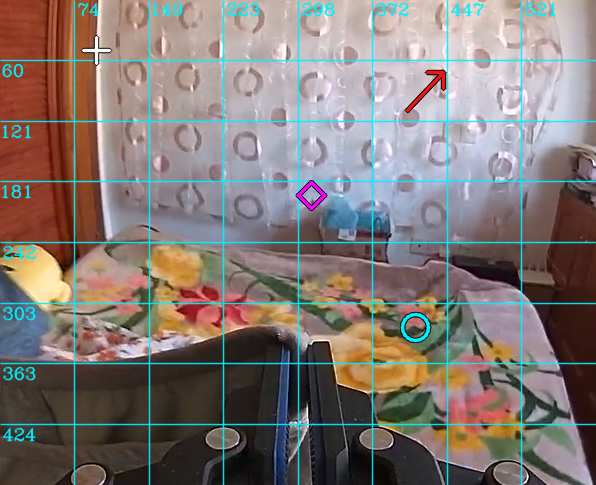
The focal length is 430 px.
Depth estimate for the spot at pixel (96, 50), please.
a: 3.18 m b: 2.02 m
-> b
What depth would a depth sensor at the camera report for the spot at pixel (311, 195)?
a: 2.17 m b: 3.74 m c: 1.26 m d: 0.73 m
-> a
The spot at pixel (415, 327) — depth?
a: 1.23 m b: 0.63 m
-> a
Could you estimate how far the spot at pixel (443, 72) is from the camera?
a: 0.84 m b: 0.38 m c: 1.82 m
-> c
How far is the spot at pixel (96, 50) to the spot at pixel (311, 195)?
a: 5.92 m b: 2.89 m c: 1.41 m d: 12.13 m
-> c
